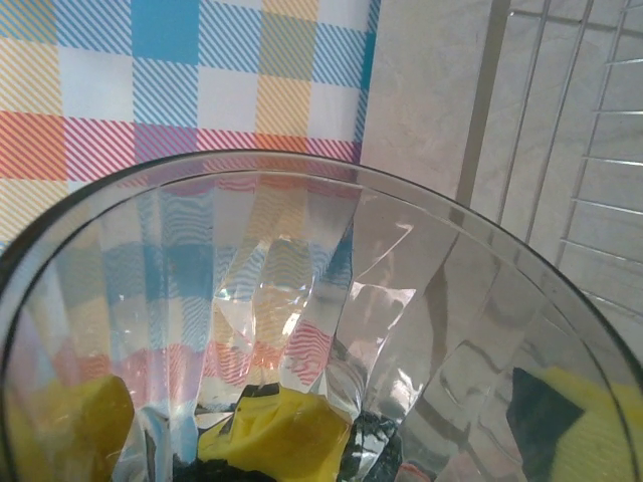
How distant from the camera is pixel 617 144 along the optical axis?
27.4 cm

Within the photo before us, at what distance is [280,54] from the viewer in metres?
0.601

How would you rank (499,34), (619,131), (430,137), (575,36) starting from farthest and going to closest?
1. (430,137)
2. (499,34)
3. (575,36)
4. (619,131)

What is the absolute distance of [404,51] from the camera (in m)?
0.515

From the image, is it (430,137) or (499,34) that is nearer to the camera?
(499,34)

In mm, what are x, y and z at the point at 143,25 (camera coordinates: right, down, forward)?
(-233, -292, 526)

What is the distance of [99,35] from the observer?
1.679 feet

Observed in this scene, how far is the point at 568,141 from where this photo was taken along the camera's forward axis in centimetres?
30.8

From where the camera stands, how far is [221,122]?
1.959 feet

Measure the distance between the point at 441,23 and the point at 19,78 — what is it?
52.2 centimetres

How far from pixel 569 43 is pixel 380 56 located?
306mm

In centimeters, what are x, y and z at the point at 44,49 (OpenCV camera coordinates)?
(-34.5, -24.4, 49.6)

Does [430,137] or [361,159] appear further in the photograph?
[361,159]

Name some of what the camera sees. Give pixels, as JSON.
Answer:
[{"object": "wire rack", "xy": [583, 119]}, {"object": "cup", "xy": [301, 331]}]

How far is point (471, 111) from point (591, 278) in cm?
20.2

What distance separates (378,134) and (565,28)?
29.1cm

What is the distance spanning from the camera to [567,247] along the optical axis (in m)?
0.310

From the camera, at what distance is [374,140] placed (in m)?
0.592
